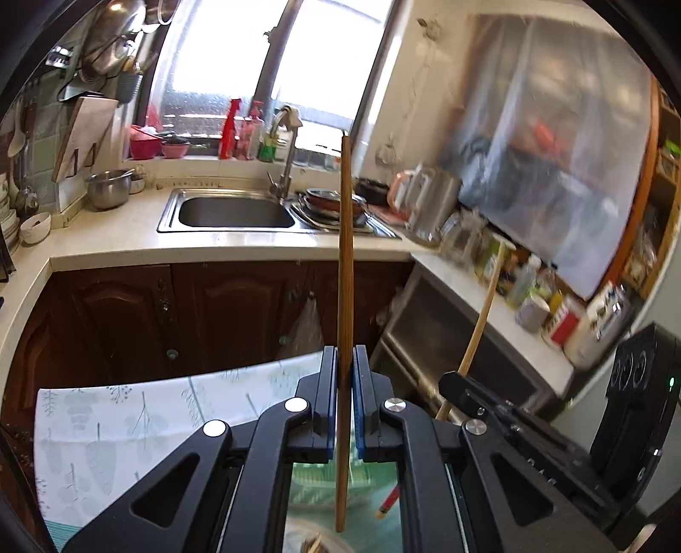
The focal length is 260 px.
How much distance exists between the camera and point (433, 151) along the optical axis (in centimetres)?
114.3

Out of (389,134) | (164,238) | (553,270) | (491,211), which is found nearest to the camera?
(164,238)

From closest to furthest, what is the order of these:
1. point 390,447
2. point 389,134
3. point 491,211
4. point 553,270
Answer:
point 390,447
point 553,270
point 491,211
point 389,134

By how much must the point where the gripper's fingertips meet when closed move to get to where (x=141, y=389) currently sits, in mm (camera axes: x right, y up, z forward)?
(-330, -133, 191)

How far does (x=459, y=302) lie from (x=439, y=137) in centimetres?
89.4

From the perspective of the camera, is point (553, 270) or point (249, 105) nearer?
point (553, 270)

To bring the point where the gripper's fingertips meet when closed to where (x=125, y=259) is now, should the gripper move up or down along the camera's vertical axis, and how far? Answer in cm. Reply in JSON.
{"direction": "up", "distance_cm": 10.3}

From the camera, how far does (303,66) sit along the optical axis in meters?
0.932

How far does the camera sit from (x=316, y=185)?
1.212 metres

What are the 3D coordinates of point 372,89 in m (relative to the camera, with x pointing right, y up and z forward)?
(0.169, 1.047, 1.092)

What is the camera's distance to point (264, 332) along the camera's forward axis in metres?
0.811

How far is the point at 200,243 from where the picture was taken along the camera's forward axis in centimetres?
56.4

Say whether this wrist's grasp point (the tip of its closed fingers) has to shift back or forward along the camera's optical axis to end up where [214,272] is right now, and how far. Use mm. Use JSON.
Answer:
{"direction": "forward", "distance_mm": 483}

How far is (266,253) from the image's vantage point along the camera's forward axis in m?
0.652

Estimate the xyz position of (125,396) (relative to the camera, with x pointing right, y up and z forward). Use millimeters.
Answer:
(-352, -177, 296)

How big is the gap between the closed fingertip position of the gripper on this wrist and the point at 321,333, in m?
0.771

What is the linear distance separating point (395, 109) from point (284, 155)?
61.4 centimetres

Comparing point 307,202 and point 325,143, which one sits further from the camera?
point 325,143

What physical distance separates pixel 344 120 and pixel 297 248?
93.7 centimetres

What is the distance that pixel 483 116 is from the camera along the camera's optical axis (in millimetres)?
867

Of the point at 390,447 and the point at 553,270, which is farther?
the point at 553,270

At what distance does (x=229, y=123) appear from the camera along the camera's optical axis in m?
0.882

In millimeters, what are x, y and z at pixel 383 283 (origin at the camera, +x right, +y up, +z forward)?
(155, 17, 948)

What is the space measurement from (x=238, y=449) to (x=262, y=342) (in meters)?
0.812

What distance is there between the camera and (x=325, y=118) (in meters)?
1.146

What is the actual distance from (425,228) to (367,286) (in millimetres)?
327

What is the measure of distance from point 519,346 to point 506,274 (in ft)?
1.088
